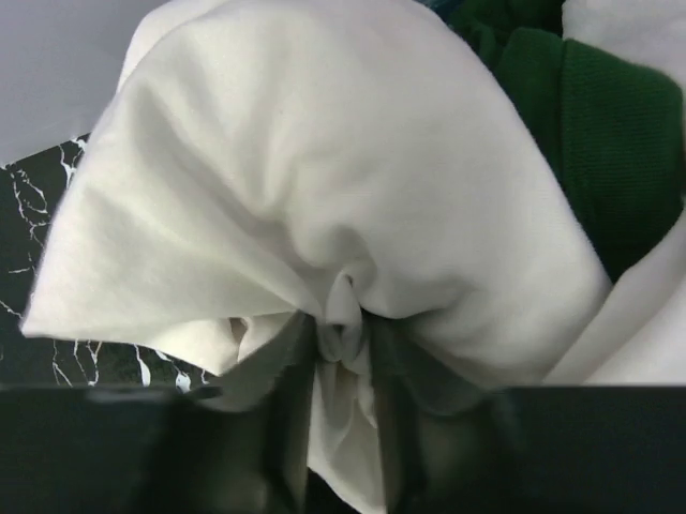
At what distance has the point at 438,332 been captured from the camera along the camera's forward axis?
12.6 centimetres

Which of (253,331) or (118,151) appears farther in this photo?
(253,331)

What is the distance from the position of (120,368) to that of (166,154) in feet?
0.75

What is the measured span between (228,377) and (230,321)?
0.06 meters

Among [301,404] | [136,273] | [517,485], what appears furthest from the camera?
[136,273]

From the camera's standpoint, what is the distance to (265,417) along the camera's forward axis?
0.06 meters

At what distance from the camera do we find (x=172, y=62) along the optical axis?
0.11 m

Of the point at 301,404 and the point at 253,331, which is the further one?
the point at 253,331

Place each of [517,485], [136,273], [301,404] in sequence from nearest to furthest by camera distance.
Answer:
1. [517,485]
2. [301,404]
3. [136,273]

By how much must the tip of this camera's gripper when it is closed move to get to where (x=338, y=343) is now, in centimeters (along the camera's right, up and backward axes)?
(-0.1, -0.6, 2.0)

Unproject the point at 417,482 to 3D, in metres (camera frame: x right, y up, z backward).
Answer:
(0.011, -0.033, -0.063)

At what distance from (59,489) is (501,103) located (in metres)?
0.12

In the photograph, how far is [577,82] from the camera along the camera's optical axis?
120 mm

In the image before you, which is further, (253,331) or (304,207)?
(253,331)

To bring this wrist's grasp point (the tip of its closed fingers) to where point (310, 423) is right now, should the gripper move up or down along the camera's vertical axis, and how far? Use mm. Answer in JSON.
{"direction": "down", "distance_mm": 28}

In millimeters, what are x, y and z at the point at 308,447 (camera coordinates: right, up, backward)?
(-11, -52, -118)

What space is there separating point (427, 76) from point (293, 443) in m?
0.09

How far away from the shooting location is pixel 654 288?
0.346 ft

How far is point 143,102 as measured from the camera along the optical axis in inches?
4.50

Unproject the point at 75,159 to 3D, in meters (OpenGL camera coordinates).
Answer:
(-0.185, 0.070, -0.283)

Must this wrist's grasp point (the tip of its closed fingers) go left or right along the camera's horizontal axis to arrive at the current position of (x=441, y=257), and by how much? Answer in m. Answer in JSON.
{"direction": "right", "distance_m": 0.027}

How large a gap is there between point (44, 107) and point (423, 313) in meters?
0.25

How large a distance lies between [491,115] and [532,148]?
0.01 meters

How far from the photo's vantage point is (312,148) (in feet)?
0.37

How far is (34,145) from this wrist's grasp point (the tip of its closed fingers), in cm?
26.0

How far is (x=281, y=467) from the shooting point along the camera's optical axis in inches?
2.90

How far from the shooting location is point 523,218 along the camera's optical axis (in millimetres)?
113
